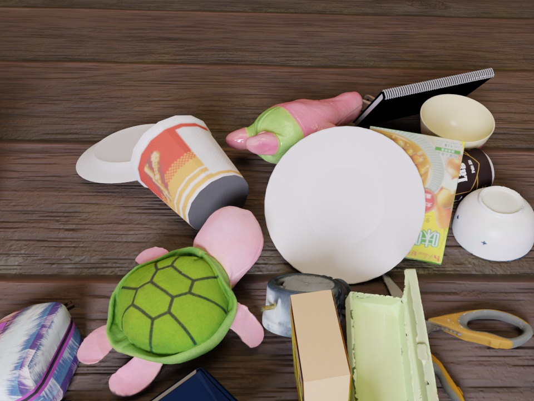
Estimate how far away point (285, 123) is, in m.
0.76
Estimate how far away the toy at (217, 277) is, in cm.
57.0
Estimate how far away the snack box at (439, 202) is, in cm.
68.5
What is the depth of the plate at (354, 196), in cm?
66.7
